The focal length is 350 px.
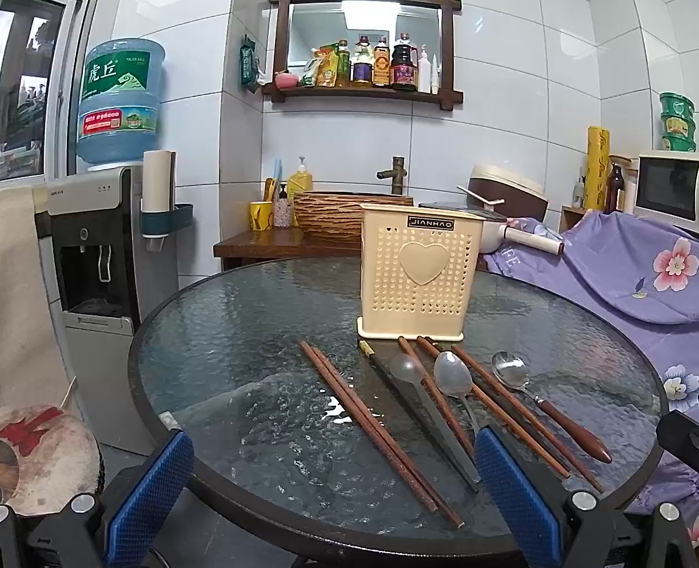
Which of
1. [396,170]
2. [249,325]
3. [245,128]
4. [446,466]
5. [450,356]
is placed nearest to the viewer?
[446,466]

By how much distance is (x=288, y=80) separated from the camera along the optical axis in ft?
3.845

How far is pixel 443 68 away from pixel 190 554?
1848 mm

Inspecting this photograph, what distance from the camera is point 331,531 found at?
16.0 cm

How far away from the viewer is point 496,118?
48.86 inches

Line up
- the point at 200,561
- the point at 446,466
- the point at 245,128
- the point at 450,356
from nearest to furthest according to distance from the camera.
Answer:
1. the point at 446,466
2. the point at 450,356
3. the point at 200,561
4. the point at 245,128

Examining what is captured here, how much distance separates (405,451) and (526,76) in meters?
1.560

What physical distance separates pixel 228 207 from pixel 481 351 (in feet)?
3.079

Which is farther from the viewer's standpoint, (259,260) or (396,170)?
(396,170)

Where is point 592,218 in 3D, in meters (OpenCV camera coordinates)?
(0.888, -0.271, 1.050)

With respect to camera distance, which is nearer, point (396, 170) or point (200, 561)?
point (200, 561)

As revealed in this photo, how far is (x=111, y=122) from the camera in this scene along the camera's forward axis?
28.42 inches

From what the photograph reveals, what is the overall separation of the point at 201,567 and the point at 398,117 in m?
1.645

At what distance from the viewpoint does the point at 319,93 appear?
1.225 meters

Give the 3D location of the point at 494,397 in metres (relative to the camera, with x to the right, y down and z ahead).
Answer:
(0.141, 0.105, 0.304)

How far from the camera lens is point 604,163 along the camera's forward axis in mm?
1058

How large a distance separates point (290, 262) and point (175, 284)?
0.521 metres

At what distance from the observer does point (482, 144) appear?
128.0cm

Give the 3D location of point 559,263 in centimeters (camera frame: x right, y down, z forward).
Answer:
(58.6, -7.3, 85.7)

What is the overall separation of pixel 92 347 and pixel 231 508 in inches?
38.79

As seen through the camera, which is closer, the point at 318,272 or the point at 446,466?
the point at 446,466

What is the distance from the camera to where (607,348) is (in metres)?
0.427

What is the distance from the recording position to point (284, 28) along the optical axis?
45.57 inches
